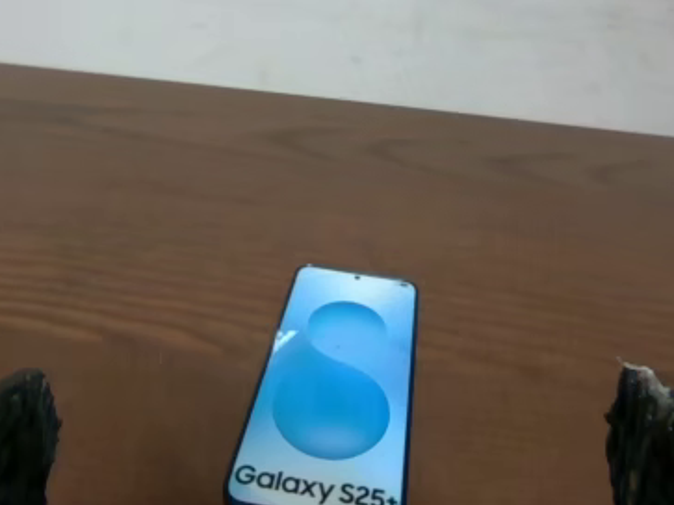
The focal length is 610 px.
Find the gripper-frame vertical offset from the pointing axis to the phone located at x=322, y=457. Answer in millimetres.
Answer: down: 141
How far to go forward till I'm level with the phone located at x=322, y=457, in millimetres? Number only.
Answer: 112
